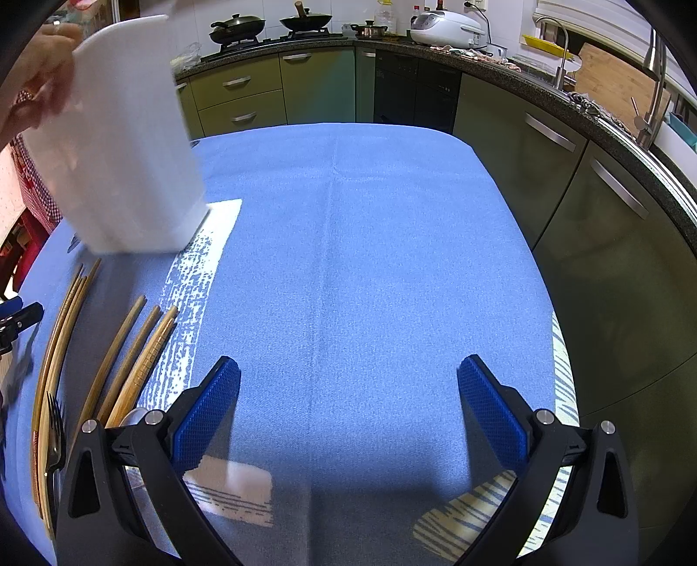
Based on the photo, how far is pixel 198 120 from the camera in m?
1.080

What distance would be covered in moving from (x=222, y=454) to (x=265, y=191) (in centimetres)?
18.3

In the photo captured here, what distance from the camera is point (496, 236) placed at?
0.164 metres

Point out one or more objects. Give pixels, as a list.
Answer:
- fork [55,431]

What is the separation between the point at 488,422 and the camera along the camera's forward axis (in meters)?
0.078

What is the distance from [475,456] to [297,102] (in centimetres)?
158.8

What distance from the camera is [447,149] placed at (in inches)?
9.50

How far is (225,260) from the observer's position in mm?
156

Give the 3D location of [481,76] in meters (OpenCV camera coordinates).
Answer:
(0.328, -0.510, 0.436)

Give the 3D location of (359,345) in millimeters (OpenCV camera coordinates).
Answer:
(6, 27, 122)

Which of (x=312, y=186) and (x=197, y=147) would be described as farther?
(x=197, y=147)

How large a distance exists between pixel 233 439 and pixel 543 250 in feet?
2.084

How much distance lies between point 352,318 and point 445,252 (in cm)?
7.2

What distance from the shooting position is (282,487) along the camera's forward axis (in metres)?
0.085

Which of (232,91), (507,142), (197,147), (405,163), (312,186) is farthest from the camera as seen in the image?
(232,91)

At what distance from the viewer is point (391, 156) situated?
22.5cm

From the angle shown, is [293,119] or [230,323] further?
[293,119]

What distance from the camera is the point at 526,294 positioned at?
0.445ft
